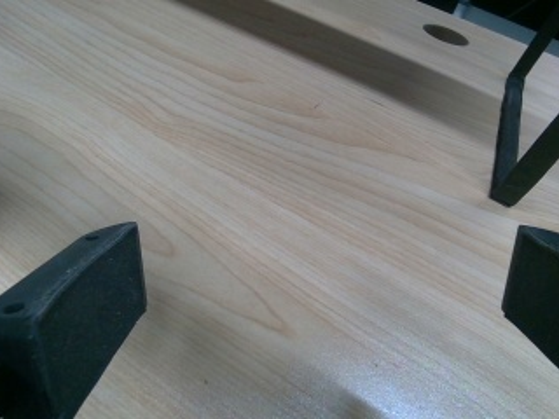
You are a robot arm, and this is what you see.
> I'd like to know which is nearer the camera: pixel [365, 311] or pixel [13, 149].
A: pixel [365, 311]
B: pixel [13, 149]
A: pixel [365, 311]
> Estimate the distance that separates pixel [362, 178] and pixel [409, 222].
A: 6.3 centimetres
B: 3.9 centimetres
B: 3.9 centimetres
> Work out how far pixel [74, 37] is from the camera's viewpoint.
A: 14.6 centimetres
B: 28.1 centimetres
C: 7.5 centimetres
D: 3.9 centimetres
B: 28.1 centimetres
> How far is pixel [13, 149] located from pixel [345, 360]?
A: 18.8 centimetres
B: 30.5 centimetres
A: 18.8 centimetres
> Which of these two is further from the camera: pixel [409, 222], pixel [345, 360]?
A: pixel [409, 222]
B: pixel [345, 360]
A: pixel [409, 222]
